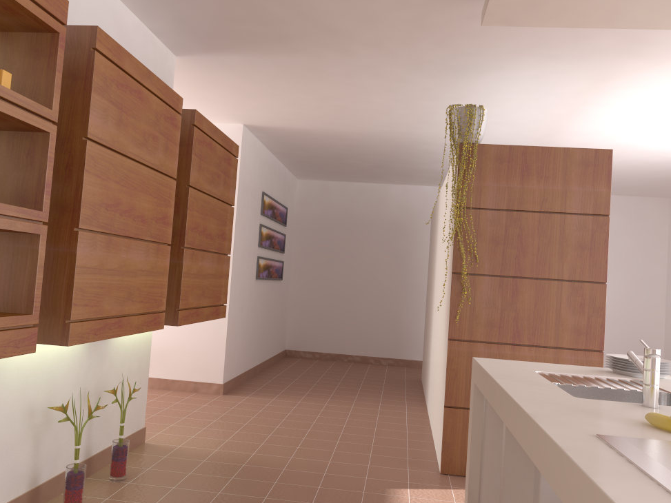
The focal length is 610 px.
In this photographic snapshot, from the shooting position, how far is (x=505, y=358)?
3.64 metres

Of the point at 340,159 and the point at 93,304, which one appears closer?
the point at 93,304

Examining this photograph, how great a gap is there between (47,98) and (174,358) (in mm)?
3922

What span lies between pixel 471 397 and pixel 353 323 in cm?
571

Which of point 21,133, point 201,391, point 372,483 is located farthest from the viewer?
point 201,391

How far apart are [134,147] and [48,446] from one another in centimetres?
142

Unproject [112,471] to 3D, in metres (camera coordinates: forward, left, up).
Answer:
(3.14, 1.14, -1.13)

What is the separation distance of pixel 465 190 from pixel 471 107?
50 centimetres

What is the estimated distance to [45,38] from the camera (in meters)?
2.05

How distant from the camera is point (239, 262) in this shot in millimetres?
5868

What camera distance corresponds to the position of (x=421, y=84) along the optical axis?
4.21 m

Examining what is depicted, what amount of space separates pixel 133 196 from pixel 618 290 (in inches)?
283

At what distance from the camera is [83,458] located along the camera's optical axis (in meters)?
3.13

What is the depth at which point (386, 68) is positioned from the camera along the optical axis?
13.0 ft

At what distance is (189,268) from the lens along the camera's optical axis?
3435 millimetres

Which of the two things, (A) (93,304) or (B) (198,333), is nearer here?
(A) (93,304)

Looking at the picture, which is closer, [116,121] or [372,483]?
[116,121]

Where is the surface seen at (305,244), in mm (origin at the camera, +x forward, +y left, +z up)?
(8591, 417, 102)

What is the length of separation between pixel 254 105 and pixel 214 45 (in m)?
1.26

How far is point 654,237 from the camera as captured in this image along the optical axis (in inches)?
319

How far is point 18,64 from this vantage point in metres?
2.06

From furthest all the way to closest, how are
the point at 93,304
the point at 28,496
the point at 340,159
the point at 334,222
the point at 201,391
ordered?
the point at 334,222 > the point at 340,159 > the point at 201,391 > the point at 28,496 > the point at 93,304

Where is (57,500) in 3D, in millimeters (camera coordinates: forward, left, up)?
(2844, 1289, -1156)
